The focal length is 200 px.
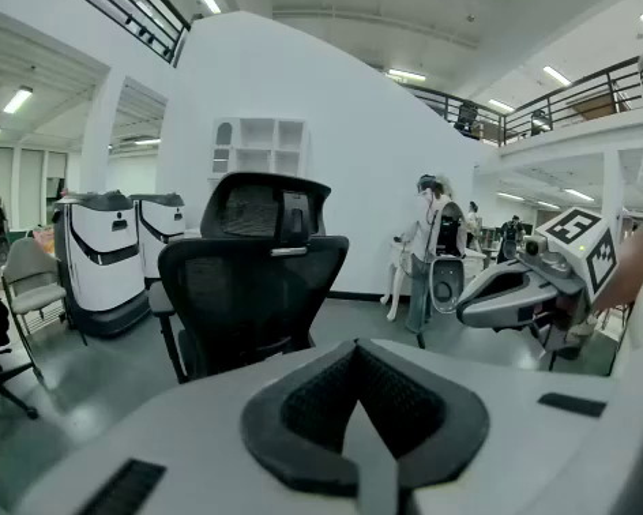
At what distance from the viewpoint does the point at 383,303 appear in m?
2.336

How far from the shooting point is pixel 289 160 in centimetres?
196.4

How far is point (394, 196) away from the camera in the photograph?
6.832ft

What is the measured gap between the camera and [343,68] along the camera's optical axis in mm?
1743

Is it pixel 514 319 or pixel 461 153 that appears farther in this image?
pixel 461 153

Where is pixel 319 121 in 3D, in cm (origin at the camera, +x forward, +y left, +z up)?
(188.8, 5.7, 142.1)

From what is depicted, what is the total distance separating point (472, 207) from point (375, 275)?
161.5 cm

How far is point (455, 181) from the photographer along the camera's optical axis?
201.3 cm

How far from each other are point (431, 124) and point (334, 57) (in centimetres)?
139.9

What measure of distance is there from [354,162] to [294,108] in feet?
2.932

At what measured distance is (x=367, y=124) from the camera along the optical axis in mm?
1882

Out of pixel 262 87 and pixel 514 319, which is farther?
pixel 262 87

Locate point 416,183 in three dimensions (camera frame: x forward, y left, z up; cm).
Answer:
(203.8, -105.4, 82.6)

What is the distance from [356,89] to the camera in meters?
1.792

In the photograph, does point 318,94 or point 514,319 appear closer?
point 514,319

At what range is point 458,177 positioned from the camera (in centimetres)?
199.9

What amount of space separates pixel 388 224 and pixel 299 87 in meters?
1.838

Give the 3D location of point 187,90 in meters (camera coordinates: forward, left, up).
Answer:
(1.931, 1.817, 2.043)

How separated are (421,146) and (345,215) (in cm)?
120.2

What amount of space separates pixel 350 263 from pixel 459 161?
1.822m

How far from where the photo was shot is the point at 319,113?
186.7cm
